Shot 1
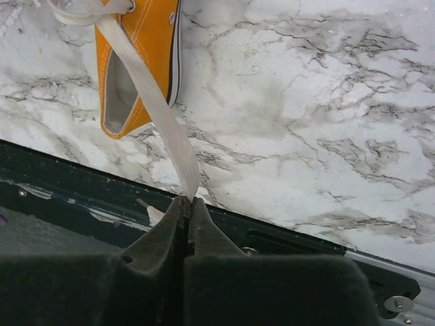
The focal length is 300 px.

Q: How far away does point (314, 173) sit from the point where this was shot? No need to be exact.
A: 297 mm
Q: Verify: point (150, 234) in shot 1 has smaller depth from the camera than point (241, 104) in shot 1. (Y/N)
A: Y
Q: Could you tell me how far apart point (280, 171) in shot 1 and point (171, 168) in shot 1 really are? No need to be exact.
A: 120 mm
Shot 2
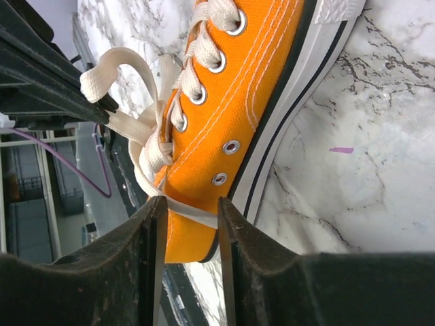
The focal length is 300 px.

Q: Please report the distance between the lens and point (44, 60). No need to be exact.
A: 124 mm
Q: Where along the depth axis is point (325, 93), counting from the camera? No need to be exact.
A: 139 mm
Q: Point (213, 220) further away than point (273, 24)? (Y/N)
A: Y
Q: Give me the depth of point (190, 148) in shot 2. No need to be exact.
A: 139 mm
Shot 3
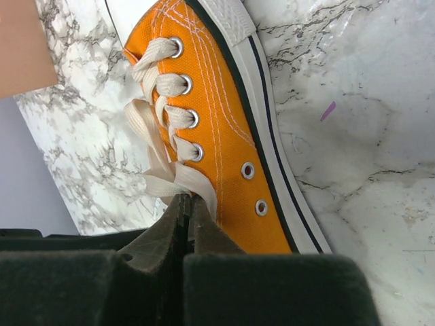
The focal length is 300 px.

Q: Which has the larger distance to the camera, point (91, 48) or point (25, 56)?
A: Point (25, 56)
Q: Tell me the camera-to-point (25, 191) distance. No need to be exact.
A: 659 mm
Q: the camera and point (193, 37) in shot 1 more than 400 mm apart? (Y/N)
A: N
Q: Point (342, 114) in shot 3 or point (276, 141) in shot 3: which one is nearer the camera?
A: Point (342, 114) in shot 3
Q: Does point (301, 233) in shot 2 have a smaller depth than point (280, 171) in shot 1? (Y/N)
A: Y
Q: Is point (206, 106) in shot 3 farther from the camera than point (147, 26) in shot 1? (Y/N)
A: N
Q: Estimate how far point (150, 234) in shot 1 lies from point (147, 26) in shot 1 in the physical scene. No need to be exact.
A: 159 mm
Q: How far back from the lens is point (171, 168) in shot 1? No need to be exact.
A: 334 mm
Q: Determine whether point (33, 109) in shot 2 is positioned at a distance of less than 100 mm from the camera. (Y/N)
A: N
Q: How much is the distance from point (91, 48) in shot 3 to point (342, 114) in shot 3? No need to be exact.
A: 248 mm
